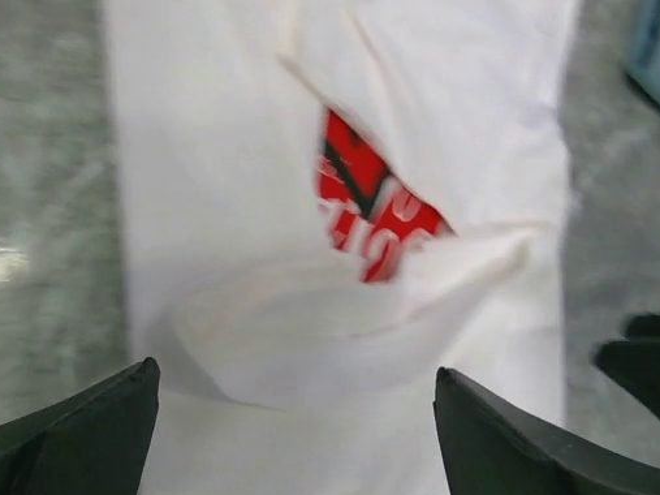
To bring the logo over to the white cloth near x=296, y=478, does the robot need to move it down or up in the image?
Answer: down
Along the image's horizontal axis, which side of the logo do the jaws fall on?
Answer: left
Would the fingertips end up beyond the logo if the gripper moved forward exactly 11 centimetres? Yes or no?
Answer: no
